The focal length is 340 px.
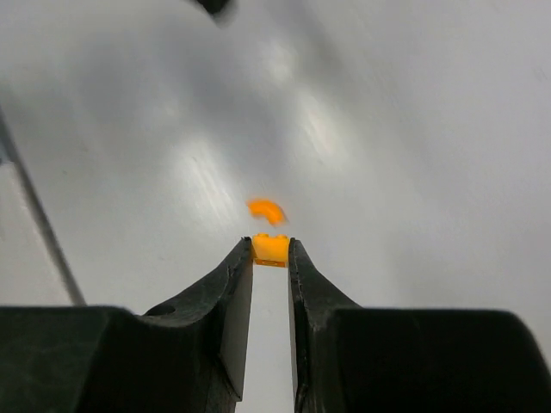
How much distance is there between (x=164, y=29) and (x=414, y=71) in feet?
0.935

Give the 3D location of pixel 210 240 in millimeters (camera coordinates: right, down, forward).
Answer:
(-80, 40, 375)

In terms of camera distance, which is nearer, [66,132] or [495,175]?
[495,175]

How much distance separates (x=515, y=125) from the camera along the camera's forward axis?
333 mm

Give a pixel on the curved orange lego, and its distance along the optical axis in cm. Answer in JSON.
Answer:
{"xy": [267, 210], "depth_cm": 36.1}

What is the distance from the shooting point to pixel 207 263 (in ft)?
1.230

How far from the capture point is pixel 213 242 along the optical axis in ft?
1.229

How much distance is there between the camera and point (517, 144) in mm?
332

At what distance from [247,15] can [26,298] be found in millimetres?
421

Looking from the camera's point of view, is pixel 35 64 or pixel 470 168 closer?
pixel 470 168

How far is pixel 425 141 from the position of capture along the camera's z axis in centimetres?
34.5

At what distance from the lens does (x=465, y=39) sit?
0.343 metres

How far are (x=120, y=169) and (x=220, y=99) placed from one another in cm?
14.3

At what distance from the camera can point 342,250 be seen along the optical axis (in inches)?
13.93

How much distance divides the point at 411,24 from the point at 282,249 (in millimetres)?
331

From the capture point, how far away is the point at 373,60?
35.5cm

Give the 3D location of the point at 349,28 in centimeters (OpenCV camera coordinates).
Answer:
(7.1, -18.8, 36.0)

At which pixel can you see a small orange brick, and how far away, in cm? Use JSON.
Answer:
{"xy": [270, 249], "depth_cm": 13.4}

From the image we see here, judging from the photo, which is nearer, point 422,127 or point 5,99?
point 422,127
